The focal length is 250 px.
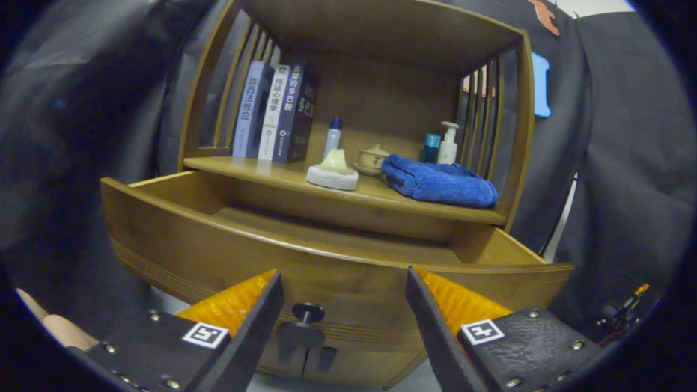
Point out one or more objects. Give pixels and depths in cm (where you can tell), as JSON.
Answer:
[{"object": "white pump bottle", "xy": [448, 143], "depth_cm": 54.8}, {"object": "wooden cabinet", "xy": [379, 22], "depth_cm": 37.5}, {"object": "blue cap", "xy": [337, 123], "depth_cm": 55.4}, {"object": "dark knob", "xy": [307, 313]}, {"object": "shelf", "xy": [251, 170], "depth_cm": 36.4}, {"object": "small lidded pot", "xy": [373, 159], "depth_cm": 54.3}]

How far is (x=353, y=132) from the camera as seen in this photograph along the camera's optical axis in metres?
0.649

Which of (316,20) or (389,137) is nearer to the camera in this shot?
(316,20)

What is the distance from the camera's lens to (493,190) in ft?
1.206

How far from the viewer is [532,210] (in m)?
0.744

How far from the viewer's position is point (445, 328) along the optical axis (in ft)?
0.265

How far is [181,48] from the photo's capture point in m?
0.484

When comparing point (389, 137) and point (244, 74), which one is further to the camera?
point (389, 137)

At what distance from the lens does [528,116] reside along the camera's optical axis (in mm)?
285

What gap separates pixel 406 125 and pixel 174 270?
0.641 meters

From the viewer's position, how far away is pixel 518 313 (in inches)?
2.83

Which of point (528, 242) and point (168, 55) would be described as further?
point (528, 242)

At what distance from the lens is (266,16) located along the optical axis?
0.376m

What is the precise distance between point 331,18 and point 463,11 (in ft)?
0.895

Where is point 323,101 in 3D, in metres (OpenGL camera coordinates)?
(-0.071, 0.301, -0.633)

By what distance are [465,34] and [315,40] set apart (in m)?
0.376

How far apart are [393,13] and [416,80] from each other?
29.6 cm

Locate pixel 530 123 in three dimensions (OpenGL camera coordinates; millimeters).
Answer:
(282, 122, -285)
